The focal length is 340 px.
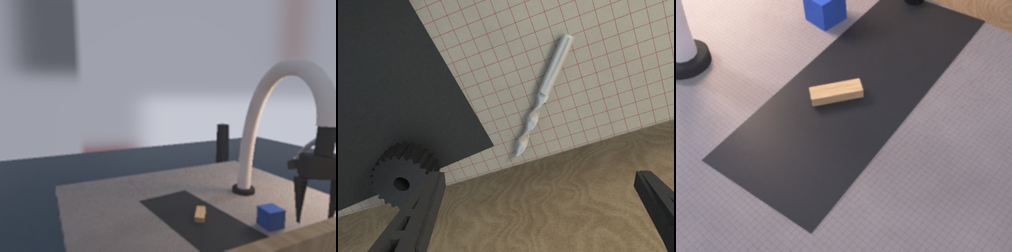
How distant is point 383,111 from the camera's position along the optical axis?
21.2 centimetres

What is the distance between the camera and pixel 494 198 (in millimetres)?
552

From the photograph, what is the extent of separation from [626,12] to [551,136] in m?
0.08

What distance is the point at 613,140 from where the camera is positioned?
22.39 inches

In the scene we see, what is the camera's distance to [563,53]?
7.12 inches

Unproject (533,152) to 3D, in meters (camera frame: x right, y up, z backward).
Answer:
(0.018, -0.017, -0.217)

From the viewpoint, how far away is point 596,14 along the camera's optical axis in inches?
6.99

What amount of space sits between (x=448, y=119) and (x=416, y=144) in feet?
0.10

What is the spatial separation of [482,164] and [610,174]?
0.32m

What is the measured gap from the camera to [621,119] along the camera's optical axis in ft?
0.66

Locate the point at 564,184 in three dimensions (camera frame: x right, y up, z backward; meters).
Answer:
(0.090, -0.089, -0.514)

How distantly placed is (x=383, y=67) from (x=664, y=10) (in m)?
0.16

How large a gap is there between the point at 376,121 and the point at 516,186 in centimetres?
37.3

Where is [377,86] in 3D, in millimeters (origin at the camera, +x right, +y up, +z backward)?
(-78, 24, -205)

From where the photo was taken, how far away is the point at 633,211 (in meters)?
0.41

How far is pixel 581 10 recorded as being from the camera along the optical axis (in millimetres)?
177

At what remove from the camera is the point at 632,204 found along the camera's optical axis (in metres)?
0.42
